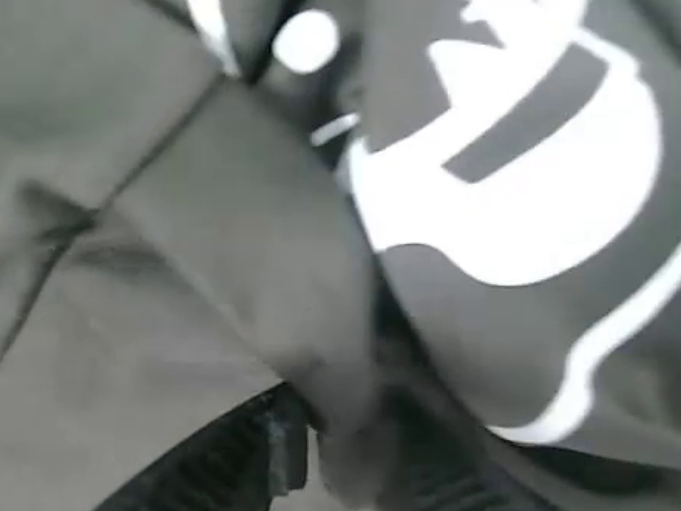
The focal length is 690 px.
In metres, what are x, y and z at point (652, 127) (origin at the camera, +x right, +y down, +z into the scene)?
(0.048, -0.019, 0.107)

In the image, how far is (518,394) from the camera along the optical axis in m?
0.113

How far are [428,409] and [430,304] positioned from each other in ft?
0.066

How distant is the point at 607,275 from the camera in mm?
110

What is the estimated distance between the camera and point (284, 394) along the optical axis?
12.4 centimetres

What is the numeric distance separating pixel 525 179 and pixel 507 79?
0.051ft

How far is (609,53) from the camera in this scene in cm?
10.8

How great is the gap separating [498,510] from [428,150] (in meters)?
0.055

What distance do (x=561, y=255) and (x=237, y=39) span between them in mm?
61

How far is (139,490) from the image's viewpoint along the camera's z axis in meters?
0.096

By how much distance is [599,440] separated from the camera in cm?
11.4

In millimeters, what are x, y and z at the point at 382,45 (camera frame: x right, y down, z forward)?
(7, -33, 111)

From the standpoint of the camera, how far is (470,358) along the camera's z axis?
112 millimetres

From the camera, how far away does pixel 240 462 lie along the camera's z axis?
0.106m

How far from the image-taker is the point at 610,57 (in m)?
0.108

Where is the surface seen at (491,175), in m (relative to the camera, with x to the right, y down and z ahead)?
(0.024, -0.013, 0.110)

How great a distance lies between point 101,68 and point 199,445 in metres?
0.058

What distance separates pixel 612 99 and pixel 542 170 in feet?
0.048
